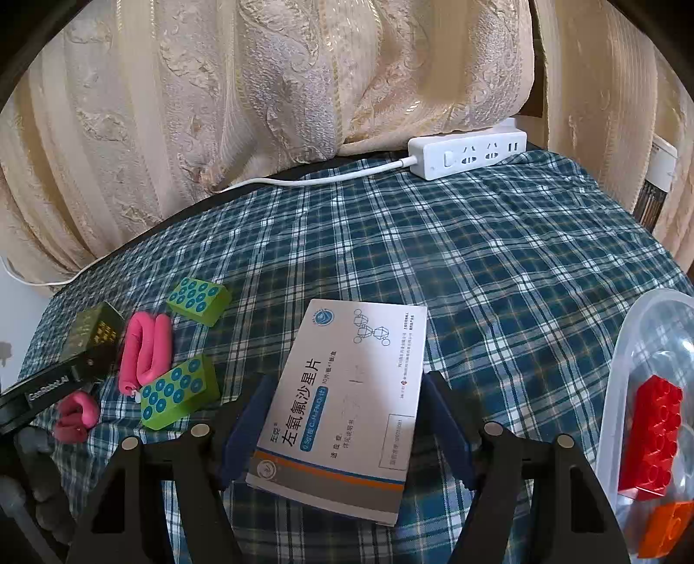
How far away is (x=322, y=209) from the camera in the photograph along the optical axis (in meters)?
0.251

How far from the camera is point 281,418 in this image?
9.9 centimetres

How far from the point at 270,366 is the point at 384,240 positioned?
124 millimetres

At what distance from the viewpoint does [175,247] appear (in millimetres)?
277

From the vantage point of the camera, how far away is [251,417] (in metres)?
0.084

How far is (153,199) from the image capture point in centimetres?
33.1

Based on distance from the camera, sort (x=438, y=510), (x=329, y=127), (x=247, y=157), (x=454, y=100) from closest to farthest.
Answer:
(x=438, y=510) < (x=454, y=100) < (x=329, y=127) < (x=247, y=157)

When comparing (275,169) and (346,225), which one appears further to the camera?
(275,169)

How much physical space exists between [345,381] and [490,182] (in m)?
0.257

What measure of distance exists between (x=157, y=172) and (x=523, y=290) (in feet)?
1.566

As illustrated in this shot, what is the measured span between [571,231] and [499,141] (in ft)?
0.518

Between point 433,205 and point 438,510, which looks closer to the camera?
point 438,510

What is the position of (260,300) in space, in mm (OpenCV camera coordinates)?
(-64, -4, 186)

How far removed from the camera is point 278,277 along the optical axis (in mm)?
198

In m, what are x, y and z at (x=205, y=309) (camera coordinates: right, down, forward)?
(-0.102, 0.003, 0.171)

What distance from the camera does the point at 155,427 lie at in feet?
0.405

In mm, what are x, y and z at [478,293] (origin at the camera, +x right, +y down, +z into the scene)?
(79, -7, 150)

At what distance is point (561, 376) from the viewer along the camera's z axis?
10.4cm

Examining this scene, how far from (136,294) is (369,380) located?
11.41 inches

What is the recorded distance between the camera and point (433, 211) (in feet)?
0.709

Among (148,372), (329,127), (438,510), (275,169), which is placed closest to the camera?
(438,510)

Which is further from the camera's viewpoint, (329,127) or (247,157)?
(247,157)

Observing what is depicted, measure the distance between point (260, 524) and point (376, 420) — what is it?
0.260ft
